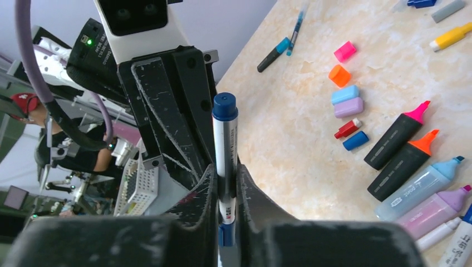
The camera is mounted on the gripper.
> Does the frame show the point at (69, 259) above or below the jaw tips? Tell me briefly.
The point at (69, 259) appears below the jaw tips in the frame.
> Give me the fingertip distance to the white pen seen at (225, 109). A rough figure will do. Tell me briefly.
The white pen seen at (225, 109) is 6 centimetres away.
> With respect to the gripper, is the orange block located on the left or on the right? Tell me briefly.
It's right for the orange block.
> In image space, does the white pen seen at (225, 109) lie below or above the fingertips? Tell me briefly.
The white pen seen at (225, 109) appears above the fingertips in the photo.
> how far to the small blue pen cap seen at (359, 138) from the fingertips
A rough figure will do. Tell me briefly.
I'd put it at 25 centimetres.
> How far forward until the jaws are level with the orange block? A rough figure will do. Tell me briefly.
Something like 24 centimetres.
